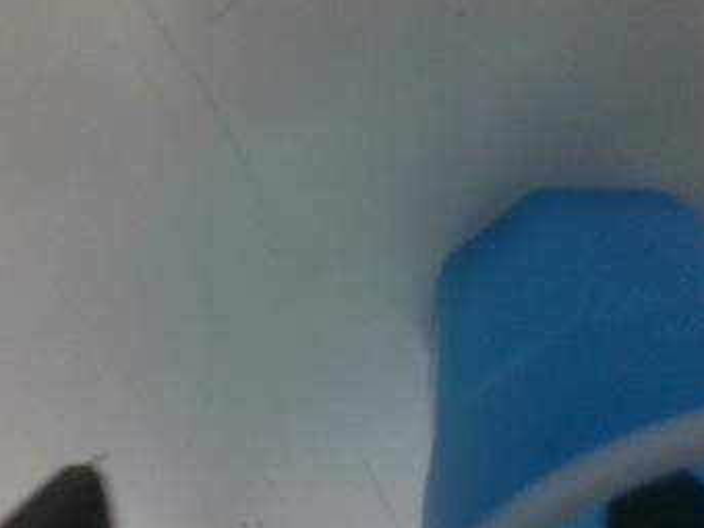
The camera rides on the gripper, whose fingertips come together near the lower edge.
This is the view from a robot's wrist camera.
the cup located at column 640, row 350 lateral side relative to the gripper: Right.
the cup located at column 640, row 350 ahead of fingertips along the tool axis: 0.5 in.
the cup located at column 640, row 350 offset above or below gripper aim (wrist camera): Up by 0.7 in.
